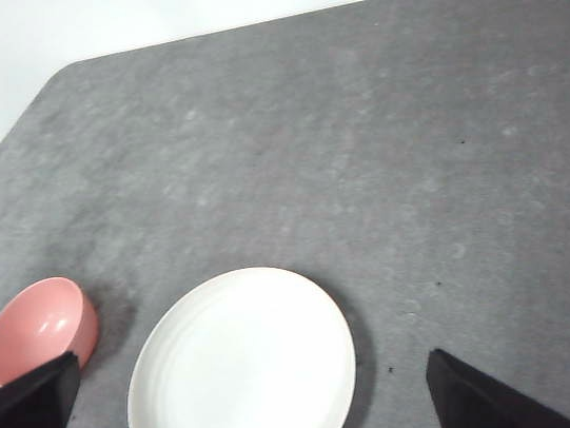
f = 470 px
How far is the plate at x=242, y=380 from the tool's pointing line, up or down, in the wrist camera image, in millimetres?
178 down
how much further does the gripper need to advance to be level with the plate at x=242, y=380
In millimetres, please.
235
